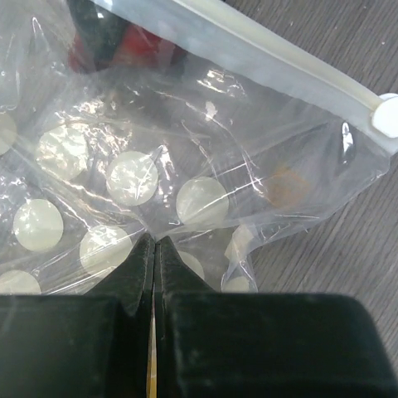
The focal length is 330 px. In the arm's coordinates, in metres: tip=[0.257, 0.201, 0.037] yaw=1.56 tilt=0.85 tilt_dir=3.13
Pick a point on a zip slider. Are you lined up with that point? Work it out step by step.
Zip slider: pixel (394, 113)
Going straight down, the gripper lands at: (158, 233)
Offset right in the image ≈ 0.088 m
Offset up in the image ≈ 0.050 m
Image right, in the arm's axes = (cos(yaw), sin(yaw)) = (cos(1.56), sin(1.56)) = (0.011, 1.000)
Image up, in the arm's axes = (-sin(yaw), cos(yaw)) = (-1.000, 0.011)
Move = offset right × image right + offset up × image up = 0.088 × (0.011, 1.000) + 0.050 × (-1.000, 0.011) = (-0.049, 0.089) m
Target = tip + move = (0.257, 0.201) + (-0.049, 0.089) = (0.208, 0.290) m
Length of the move = √((-0.049)² + 0.089²) = 0.102 m
Lined up (within 0.02 m)? 0.102 ≥ 0.02, so no
